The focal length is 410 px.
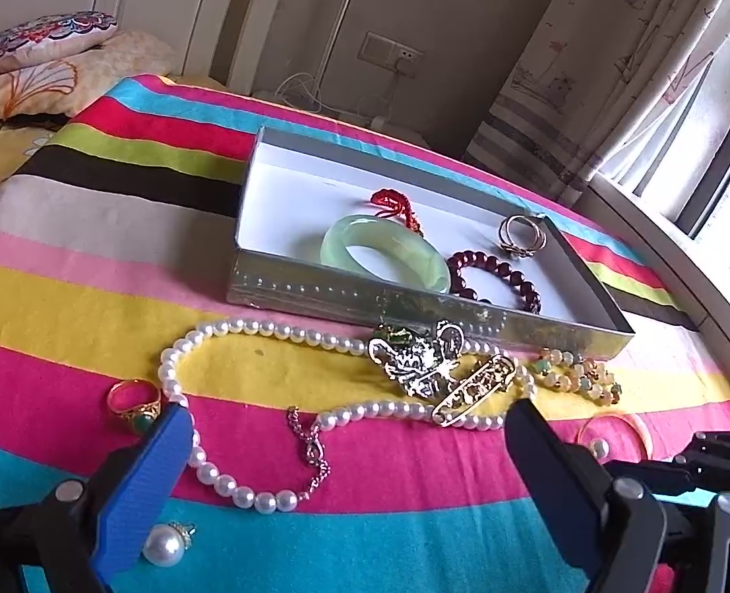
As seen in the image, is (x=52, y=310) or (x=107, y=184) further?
(x=107, y=184)

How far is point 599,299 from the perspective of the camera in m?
0.306

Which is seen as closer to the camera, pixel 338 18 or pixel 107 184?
pixel 107 184

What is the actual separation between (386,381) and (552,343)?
0.418 feet

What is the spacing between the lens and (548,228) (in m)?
0.379

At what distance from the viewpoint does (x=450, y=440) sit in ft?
0.573

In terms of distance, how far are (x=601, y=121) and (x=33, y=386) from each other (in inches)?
36.07

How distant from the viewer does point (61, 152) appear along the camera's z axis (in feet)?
0.726

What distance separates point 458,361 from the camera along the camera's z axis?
208 mm

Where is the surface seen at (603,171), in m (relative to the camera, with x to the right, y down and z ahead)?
(0.525, -0.271, 0.753)

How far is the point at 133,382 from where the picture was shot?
13.7 cm

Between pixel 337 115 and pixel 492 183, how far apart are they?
637mm

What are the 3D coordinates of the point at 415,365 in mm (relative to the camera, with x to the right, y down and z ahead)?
(24, 33, 190)

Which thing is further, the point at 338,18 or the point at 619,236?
the point at 338,18

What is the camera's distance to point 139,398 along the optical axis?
13.4 centimetres

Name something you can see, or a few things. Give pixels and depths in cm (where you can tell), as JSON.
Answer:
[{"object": "pearl necklace", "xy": [219, 390]}, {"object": "tray", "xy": [417, 311], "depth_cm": 20.5}]

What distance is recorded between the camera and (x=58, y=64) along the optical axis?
0.536m

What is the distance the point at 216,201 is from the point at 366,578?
229 mm
